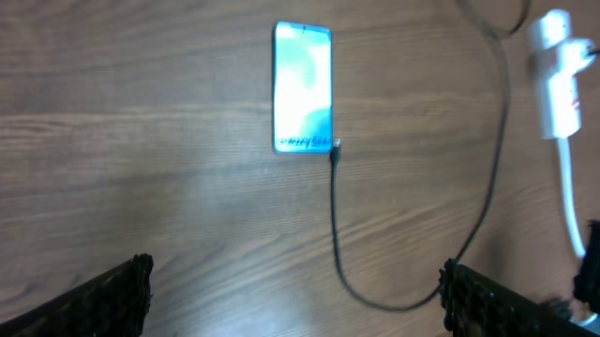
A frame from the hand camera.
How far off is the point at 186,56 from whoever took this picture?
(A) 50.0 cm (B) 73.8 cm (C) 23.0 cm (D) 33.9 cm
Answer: D
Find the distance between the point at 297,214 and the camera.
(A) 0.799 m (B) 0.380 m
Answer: B
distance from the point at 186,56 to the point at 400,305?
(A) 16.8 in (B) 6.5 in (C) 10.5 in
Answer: A
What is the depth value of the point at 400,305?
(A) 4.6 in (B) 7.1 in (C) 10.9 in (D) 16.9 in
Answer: D
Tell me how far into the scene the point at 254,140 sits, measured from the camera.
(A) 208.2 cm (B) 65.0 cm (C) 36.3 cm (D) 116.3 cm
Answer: C
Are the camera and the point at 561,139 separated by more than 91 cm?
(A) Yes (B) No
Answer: B
